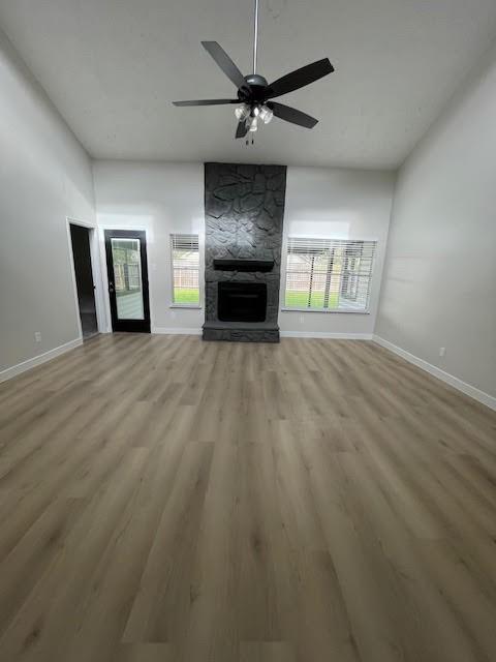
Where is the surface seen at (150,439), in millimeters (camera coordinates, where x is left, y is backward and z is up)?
(828, -2109, -915)

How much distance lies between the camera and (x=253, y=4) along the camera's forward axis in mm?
2594

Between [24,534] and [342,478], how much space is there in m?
1.92

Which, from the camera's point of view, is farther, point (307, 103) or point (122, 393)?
point (307, 103)

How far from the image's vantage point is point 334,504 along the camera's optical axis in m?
1.57

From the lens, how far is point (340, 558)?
1271 millimetres

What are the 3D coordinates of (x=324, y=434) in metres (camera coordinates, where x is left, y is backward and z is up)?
(-0.69, -2.23, -0.93)

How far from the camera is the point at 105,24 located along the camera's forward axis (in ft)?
9.12

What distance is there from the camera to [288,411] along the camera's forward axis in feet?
8.52

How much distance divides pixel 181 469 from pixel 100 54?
188 inches

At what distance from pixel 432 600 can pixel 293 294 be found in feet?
15.3

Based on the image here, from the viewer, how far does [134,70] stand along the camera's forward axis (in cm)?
324

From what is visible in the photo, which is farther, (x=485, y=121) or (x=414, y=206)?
(x=414, y=206)

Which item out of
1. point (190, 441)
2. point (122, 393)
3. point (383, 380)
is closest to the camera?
point (190, 441)

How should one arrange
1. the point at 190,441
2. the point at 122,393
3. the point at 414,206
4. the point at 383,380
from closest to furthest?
the point at 190,441 → the point at 122,393 → the point at 383,380 → the point at 414,206

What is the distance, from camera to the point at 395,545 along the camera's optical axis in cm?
134

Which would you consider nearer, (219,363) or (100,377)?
(100,377)

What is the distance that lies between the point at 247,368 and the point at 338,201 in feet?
12.5

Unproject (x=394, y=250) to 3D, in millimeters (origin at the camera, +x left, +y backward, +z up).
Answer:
(-2823, -4805, 1546)

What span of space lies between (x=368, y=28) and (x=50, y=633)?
209 inches

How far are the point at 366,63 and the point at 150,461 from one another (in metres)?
5.00

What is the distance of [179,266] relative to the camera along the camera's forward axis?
518 centimetres

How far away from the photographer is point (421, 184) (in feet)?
13.5
